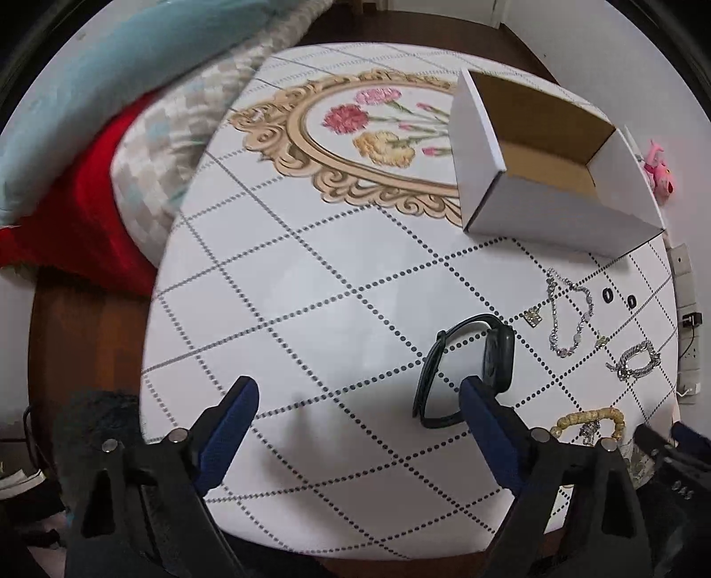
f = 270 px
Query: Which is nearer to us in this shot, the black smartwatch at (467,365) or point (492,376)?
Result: Point (492,376), by the look of it.
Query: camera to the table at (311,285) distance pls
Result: About 18.2 cm.
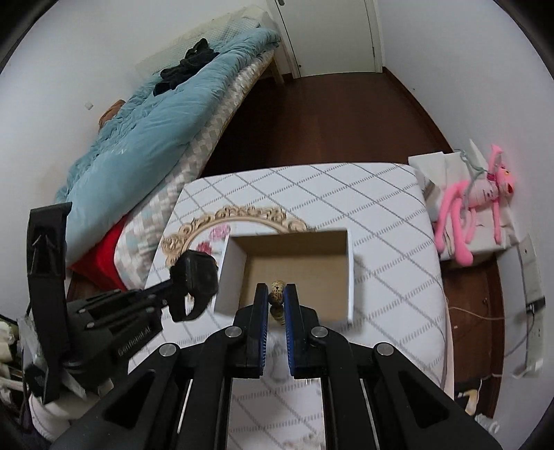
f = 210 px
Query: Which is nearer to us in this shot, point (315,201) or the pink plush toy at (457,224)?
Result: Point (315,201), by the look of it.
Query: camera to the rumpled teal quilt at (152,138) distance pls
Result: About 50.0 cm.
